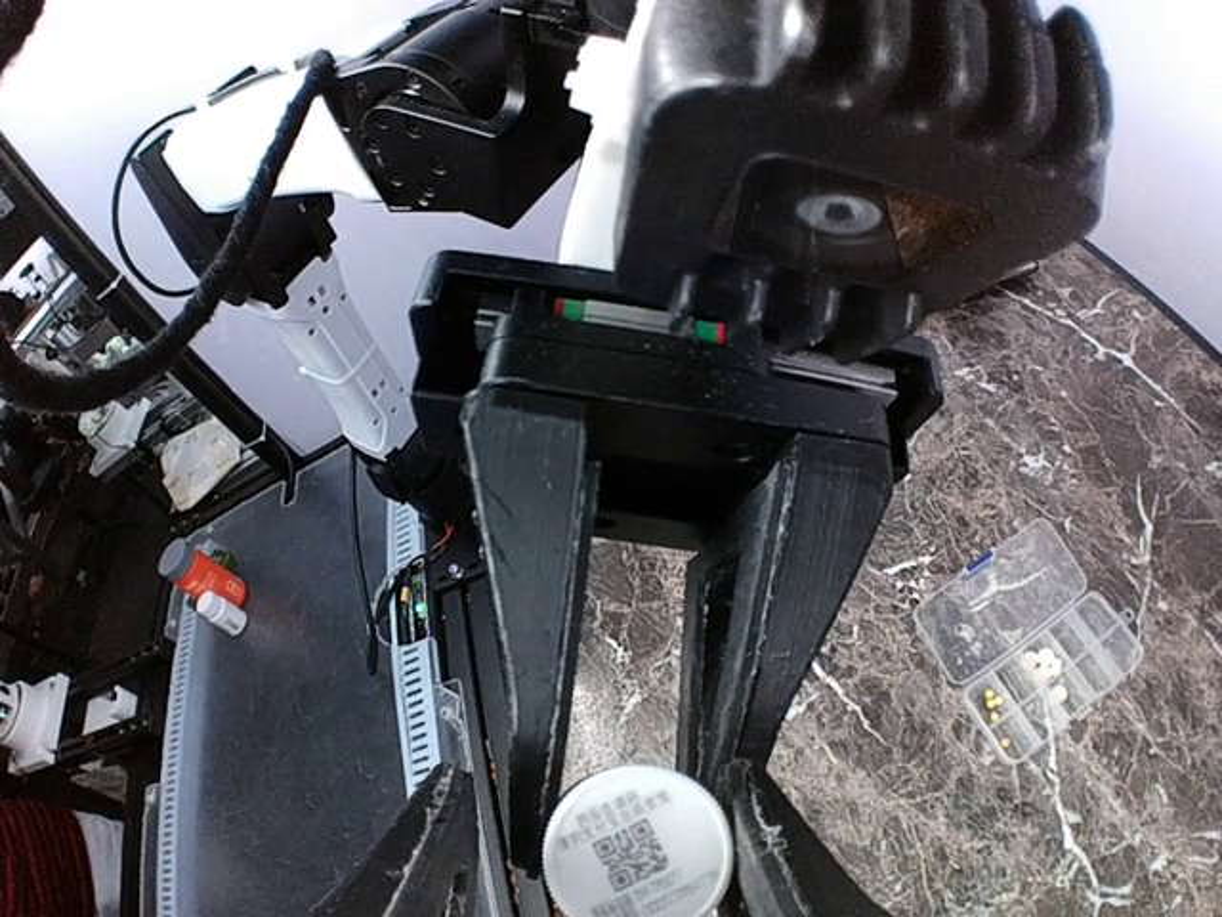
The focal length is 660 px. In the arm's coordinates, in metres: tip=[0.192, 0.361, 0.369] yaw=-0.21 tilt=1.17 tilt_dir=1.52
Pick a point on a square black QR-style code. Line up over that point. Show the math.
Square black QR-style code: pixel (631, 851)
Going straight down, the gripper lands at: (595, 792)
Gap right in the image ≈ 0.011 m
Gap up in the image ≈ -0.011 m
Image right, in the arm's axes = (cos(yaw), sin(yaw)) = (cos(-0.21), sin(-0.21)) = (0.978, -0.208)
Image up, in the arm's axes = (-sin(yaw), cos(yaw)) = (0.208, 0.978)
Move = gap right * image right + gap up * image up = 0.011 * (0.978, -0.208) + (-0.011) * (0.208, 0.978) = (0.008, -0.013) m
New position = tip + move = (0.192, 0.361) + (0.008, -0.013) = (0.200, 0.348) m
Distance to move = sqrt(0.008^2 + (-0.013)^2) = 0.015 m
Already lined up (within 0.02 m)? 0.015 < 0.02, so yes
